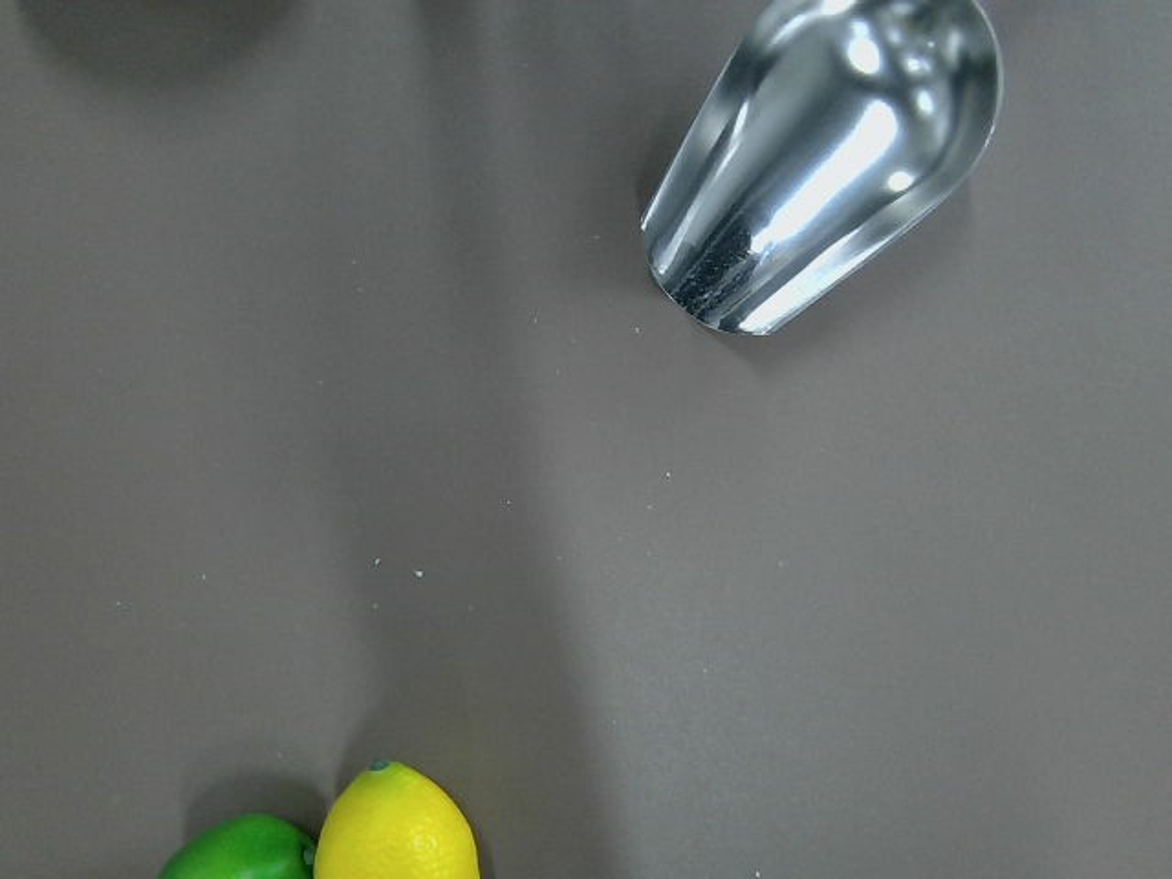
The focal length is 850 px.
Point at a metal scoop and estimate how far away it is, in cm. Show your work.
Position in the image: (848, 114)
Edge pixels: (717, 81), (922, 217)
Span in the image = sqrt((922 - 717)^2 + (217 - 81)^2) = 246 px
Actual span: about 9.5 cm
Depth = focal length * actual span / span in the image = 850 * 9.5 / 246 = 32.8 cm
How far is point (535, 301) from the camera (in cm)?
36.6
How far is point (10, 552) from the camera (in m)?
0.39
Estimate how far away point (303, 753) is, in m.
0.39
